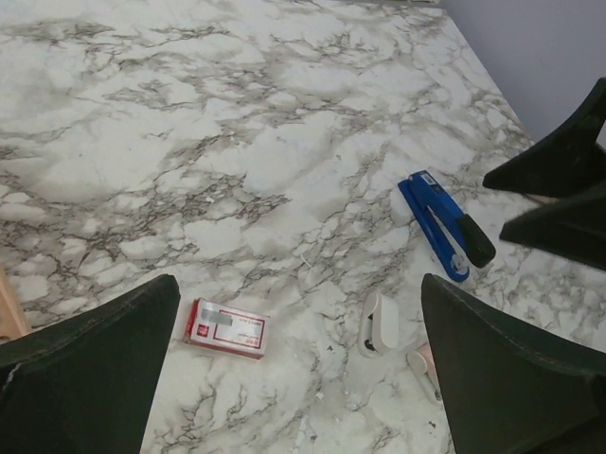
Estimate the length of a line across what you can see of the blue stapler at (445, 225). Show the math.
Actual size ≈ 13.8 cm
Endpoints: (411, 175), (473, 264)
Size in pixels = √((473 - 411)² + (264 - 175)²) = 108 px
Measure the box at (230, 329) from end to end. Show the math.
Actual size ≈ 6.9 cm
Endpoints: (188, 320), (265, 337)
Size in pixels = √((265 - 188)² + (337 - 320)²) = 79 px
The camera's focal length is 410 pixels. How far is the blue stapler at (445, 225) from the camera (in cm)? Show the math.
Depth = focal length · actual size / size in pixels = 410 · 13.8 / 108 = 52.4 cm
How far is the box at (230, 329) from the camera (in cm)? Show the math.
Depth = focal length · actual size / size in pixels = 410 · 6.9 / 79 = 35.8 cm
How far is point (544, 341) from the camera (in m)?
0.085
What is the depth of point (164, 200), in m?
0.401
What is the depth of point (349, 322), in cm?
43.5
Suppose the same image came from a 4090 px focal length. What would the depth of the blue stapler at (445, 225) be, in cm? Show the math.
Depth = focal length · actual size / size in pixels = 4090 · 13.8 / 108 = 522.6 cm
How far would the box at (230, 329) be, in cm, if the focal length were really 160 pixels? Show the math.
Depth = focal length · actual size / size in pixels = 160 · 6.9 / 79 = 14.0 cm
